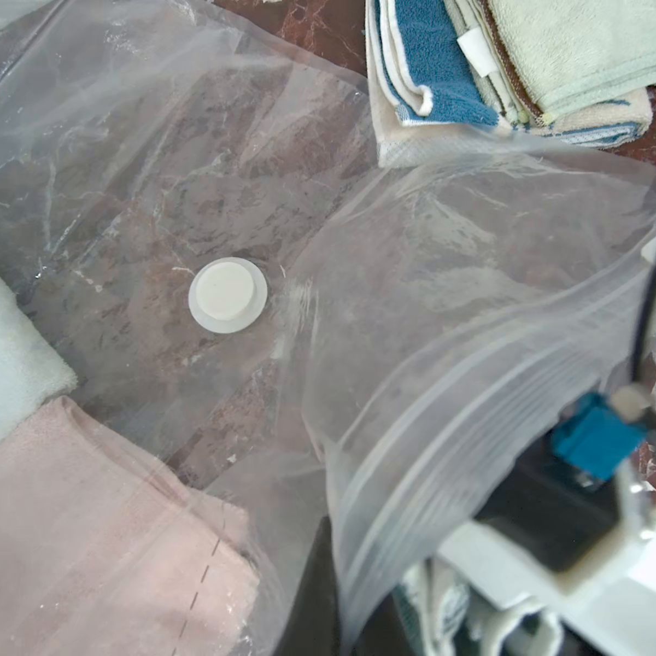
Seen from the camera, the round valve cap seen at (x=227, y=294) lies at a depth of 271 millimeters.
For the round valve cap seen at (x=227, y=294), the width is 59 millimeters.
